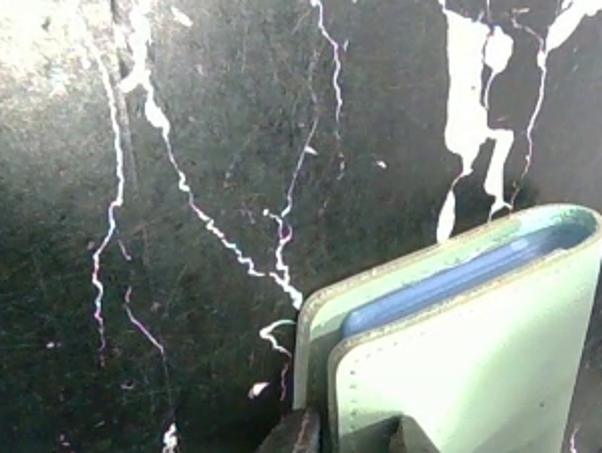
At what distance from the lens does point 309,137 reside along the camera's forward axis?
0.403ft

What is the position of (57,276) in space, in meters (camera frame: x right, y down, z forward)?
(-0.031, 0.007, 0.104)

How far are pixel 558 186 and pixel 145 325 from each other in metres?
0.103

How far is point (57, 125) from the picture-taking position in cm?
9.7

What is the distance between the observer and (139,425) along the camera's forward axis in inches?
4.86

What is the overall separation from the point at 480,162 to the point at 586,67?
0.110 feet

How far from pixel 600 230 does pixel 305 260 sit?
0.228 ft

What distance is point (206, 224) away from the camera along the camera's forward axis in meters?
0.117

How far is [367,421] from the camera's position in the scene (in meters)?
0.139

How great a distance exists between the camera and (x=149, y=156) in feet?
0.349

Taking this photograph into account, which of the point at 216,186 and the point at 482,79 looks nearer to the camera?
the point at 216,186

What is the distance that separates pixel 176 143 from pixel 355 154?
0.111 feet

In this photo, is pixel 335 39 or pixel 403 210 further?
pixel 403 210

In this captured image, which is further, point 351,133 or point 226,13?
point 351,133

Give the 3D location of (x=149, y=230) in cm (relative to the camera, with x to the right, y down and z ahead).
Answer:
(-2.0, 0.1, 11.1)

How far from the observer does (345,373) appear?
13.3 centimetres

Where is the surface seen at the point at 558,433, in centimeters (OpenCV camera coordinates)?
(6.4, 5.1, 18.7)

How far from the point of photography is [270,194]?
122 mm

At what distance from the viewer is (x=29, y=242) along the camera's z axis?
10.0cm

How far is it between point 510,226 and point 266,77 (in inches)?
2.70
